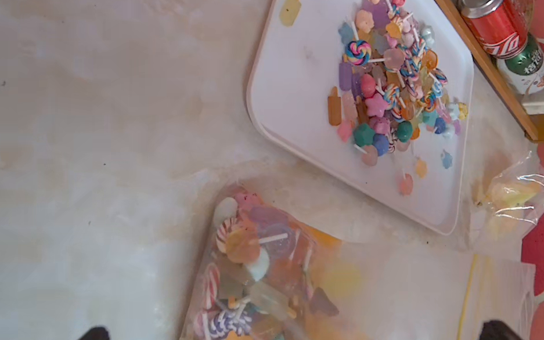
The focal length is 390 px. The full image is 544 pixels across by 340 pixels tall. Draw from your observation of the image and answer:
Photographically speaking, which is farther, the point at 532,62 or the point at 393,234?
the point at 532,62

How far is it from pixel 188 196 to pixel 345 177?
17.4 cm

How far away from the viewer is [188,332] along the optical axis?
0.882ft

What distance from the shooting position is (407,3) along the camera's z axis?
470 mm

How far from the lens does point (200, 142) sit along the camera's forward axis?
29.2 cm

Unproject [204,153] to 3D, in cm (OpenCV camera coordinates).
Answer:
(-5.0, -1.3, 29.4)

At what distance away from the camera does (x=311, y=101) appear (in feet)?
1.193

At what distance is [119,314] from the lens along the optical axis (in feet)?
0.856

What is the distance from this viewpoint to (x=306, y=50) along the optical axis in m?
0.357

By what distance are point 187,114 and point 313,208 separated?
0.497 feet

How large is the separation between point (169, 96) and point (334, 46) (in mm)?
186

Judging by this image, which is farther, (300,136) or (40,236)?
(300,136)

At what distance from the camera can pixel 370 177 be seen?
16.81 inches

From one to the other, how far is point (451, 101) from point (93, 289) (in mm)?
508

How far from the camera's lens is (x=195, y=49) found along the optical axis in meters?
0.285

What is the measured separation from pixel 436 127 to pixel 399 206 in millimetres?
129

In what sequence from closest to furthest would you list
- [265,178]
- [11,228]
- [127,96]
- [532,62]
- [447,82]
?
[11,228], [127,96], [265,178], [447,82], [532,62]

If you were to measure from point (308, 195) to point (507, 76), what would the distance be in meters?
0.454

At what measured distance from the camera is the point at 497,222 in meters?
0.635

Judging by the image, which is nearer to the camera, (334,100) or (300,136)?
(300,136)

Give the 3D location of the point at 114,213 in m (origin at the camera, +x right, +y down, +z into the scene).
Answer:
(-0.099, 0.024, 0.256)

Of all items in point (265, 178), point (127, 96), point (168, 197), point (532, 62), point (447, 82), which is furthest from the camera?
point (532, 62)

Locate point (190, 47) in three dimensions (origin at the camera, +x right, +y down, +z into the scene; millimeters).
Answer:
(-60, -86, 282)
